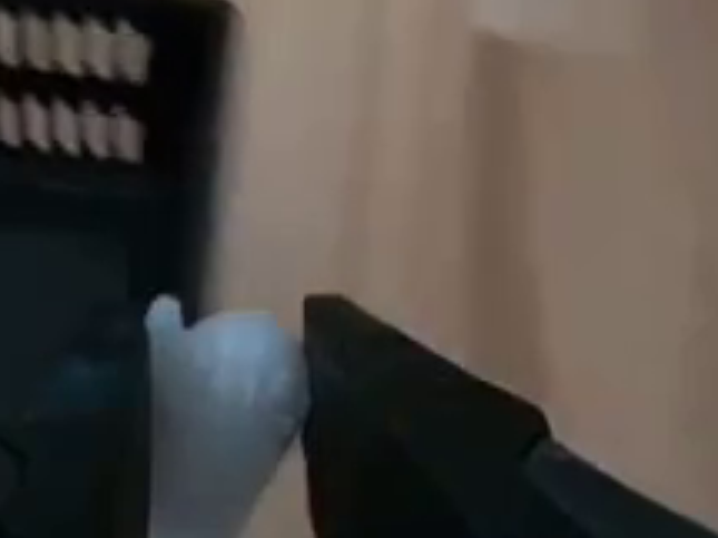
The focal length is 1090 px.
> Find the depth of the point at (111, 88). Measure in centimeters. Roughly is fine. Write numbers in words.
twenty-three centimetres
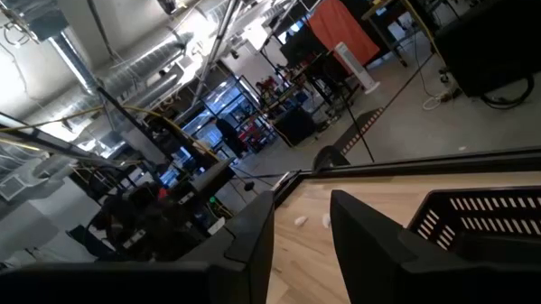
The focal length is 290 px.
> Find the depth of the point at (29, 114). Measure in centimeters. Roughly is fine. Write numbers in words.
three hundred thirty-seven centimetres
